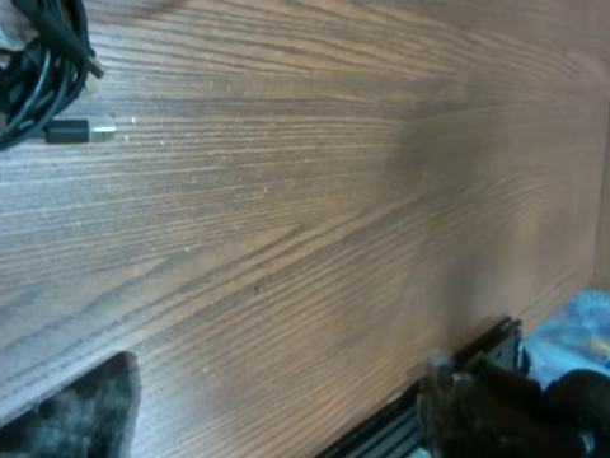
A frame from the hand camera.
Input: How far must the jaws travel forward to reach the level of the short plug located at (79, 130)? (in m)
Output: 0.126 meters.
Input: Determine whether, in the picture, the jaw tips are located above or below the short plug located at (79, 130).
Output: Below.
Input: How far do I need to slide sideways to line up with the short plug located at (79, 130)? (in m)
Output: Left 0.098 meters.
